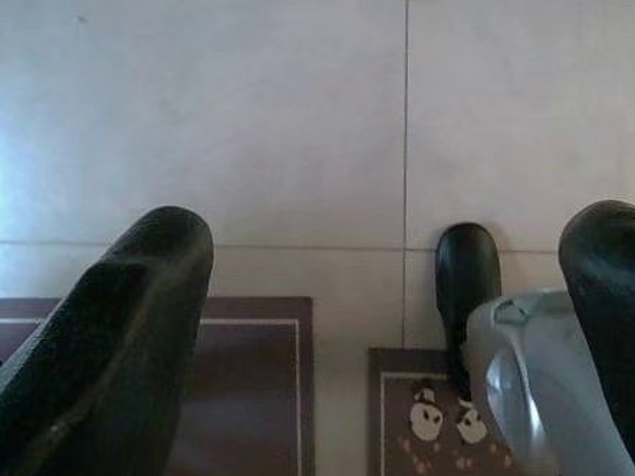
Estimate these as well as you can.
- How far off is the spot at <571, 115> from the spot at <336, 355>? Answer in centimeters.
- 36.4 centimetres
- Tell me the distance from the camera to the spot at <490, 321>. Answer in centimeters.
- 45.4 centimetres
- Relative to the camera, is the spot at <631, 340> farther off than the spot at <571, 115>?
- No
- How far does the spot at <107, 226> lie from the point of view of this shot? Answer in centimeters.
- 67.6 centimetres
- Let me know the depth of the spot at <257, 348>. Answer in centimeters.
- 66.1 centimetres
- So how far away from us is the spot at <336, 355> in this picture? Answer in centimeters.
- 65.3 centimetres
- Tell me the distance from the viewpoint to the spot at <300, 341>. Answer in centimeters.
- 65.5 centimetres
